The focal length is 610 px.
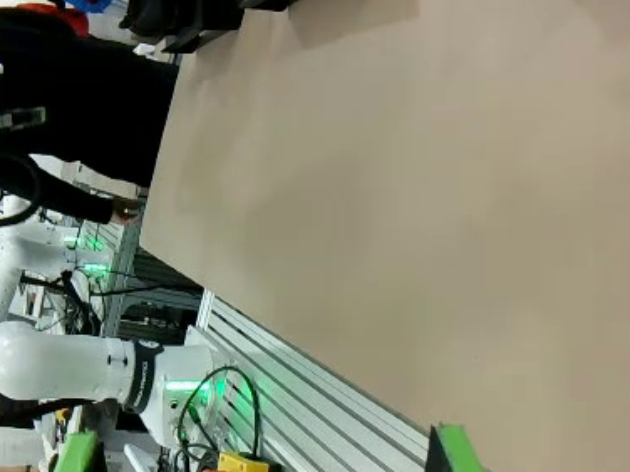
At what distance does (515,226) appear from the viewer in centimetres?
36.8

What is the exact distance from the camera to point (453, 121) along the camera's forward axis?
0.439 metres

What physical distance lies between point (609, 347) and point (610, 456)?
0.056 m

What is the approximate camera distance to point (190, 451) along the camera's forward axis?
979 millimetres

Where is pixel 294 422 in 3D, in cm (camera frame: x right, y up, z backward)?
(-2.5, -25.1, -79.4)

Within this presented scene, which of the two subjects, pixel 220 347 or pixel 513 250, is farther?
pixel 220 347

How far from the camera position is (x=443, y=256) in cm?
42.1

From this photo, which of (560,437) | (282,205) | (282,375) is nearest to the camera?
(560,437)

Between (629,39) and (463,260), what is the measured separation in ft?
0.594

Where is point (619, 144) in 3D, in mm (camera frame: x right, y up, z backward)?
(171, 53, -310)

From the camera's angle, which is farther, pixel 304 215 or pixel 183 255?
pixel 183 255

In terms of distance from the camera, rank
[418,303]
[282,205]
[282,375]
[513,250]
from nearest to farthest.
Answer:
[513,250] < [418,303] < [282,205] < [282,375]

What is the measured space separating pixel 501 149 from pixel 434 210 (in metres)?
0.072

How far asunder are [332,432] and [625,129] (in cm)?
52.7

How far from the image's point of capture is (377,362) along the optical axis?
0.456m

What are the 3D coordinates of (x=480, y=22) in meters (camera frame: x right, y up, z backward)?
(0.127, 0.161, -0.431)

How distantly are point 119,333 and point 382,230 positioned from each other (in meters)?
1.697

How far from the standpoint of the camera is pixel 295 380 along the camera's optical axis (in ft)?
2.675

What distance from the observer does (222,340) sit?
1.052 m

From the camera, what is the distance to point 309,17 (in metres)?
0.692

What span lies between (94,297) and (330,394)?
5.252ft

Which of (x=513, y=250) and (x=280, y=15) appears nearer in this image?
(x=513, y=250)

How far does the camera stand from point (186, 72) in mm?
1117
